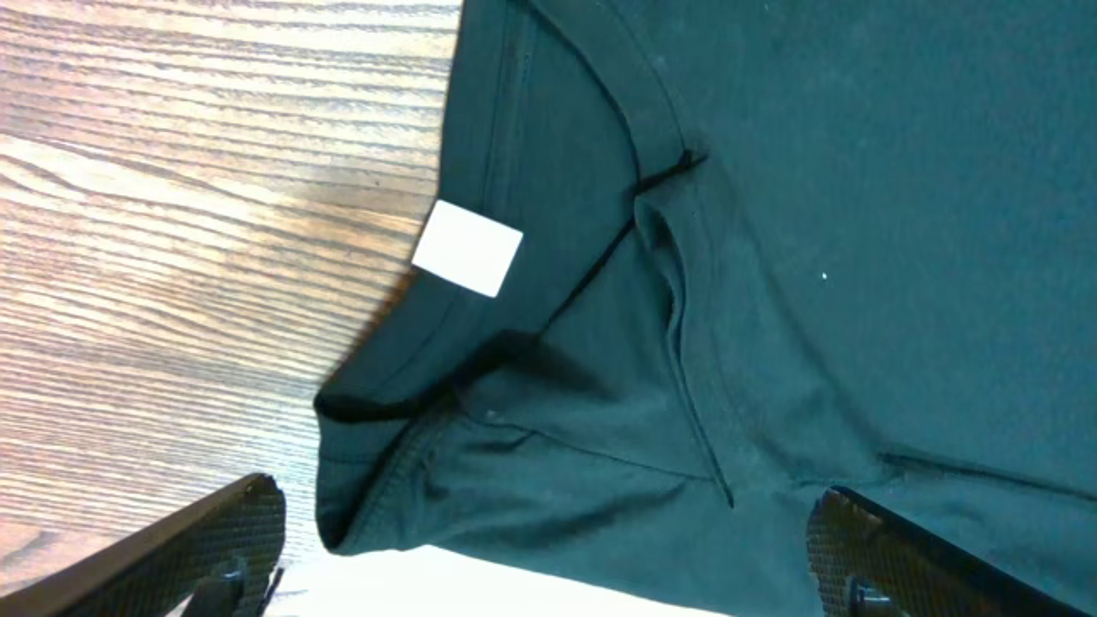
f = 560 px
the black fabric at pixel column 785, row 323 camera distance (m) = 0.24
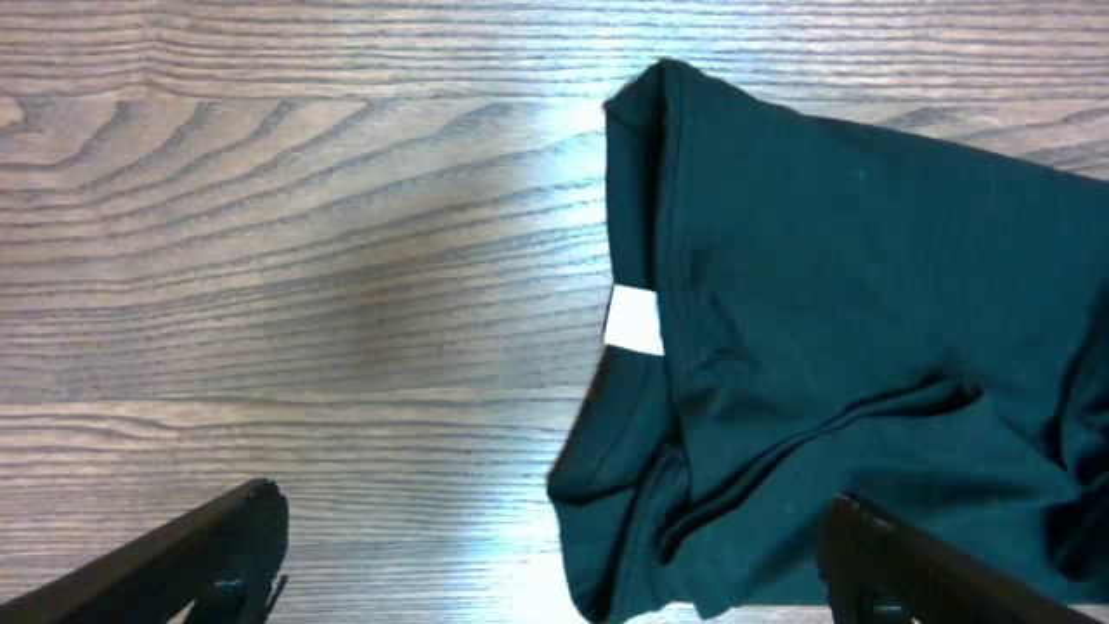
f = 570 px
the black T-shirt at pixel column 872, row 260 camera distance (m) = 0.24
